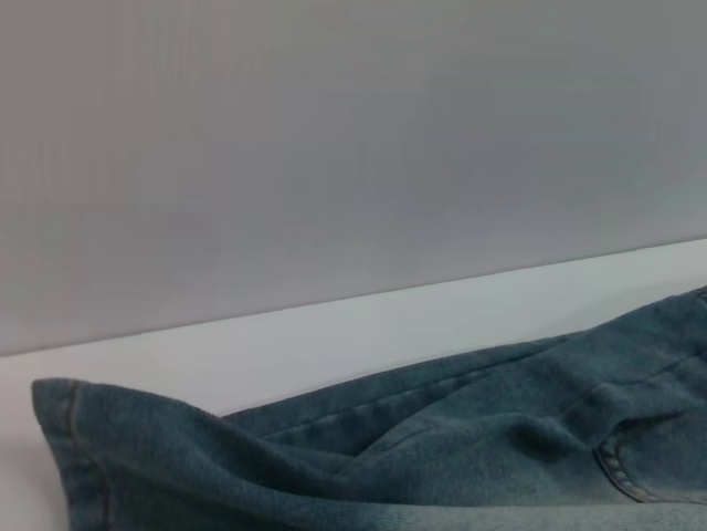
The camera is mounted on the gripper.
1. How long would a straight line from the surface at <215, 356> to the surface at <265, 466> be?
about 3.8 in
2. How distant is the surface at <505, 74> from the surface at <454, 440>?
about 6.7 in
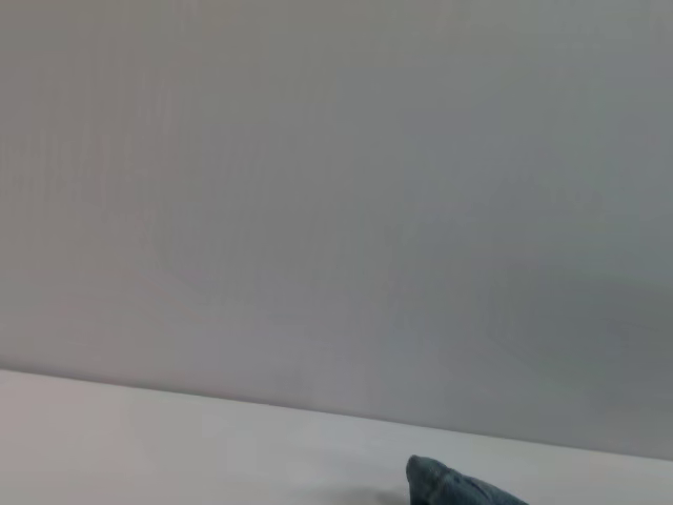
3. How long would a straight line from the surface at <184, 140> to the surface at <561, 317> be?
about 9.0 in
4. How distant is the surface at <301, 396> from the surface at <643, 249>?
about 8.2 in
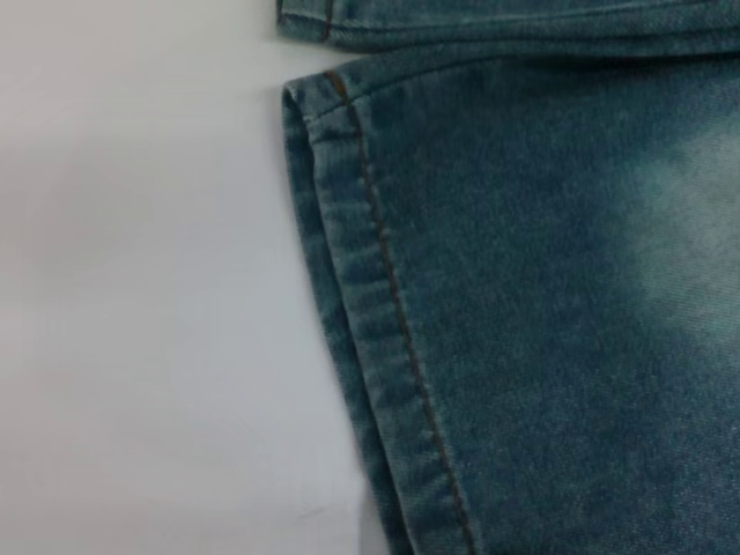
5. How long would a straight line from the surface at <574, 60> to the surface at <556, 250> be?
about 2.3 in
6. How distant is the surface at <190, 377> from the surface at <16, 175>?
about 3.4 in
